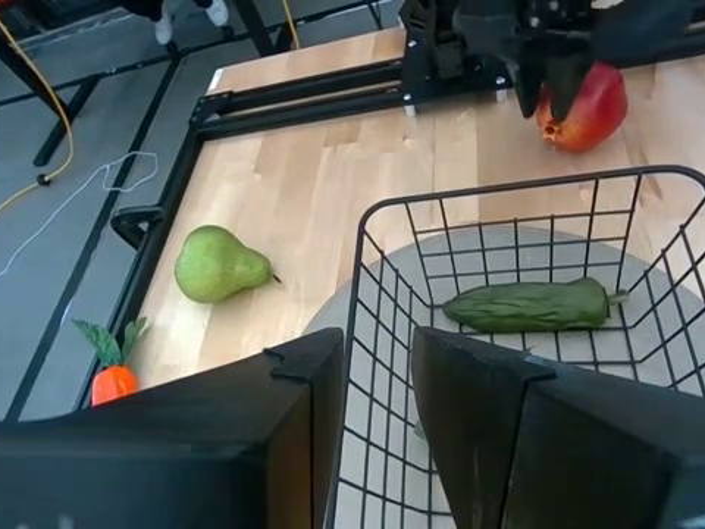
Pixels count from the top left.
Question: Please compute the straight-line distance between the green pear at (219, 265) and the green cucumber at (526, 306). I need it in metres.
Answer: about 0.305 m

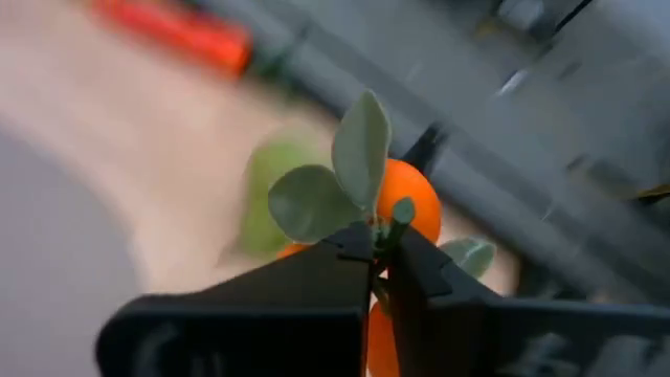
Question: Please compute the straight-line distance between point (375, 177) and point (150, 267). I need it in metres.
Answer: about 0.217 m

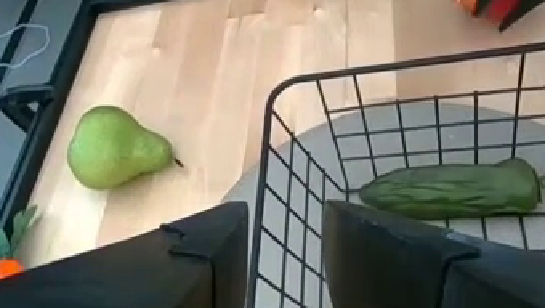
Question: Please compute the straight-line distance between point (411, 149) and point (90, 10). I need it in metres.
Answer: about 0.507 m

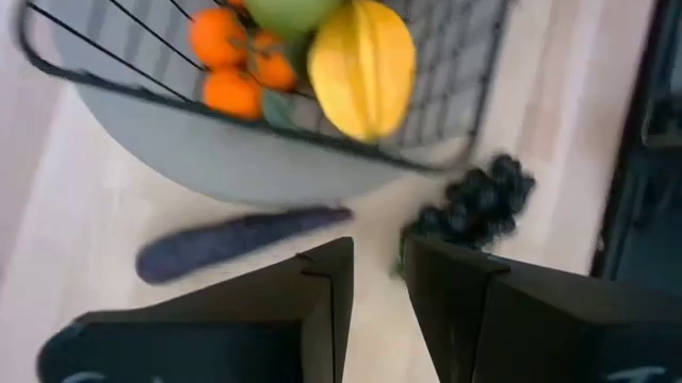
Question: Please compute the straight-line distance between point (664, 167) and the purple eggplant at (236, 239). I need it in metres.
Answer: about 0.439 m

